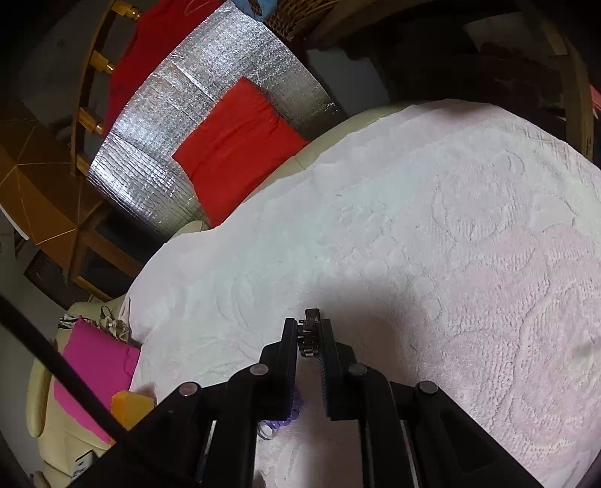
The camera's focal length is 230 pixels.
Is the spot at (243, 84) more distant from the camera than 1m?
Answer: no
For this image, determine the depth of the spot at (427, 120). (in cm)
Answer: 25.9cm
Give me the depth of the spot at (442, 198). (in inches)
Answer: 7.3in
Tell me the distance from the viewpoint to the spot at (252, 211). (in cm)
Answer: 45.7cm
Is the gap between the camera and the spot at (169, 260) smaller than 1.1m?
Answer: yes
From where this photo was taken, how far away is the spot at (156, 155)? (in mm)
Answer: 732mm
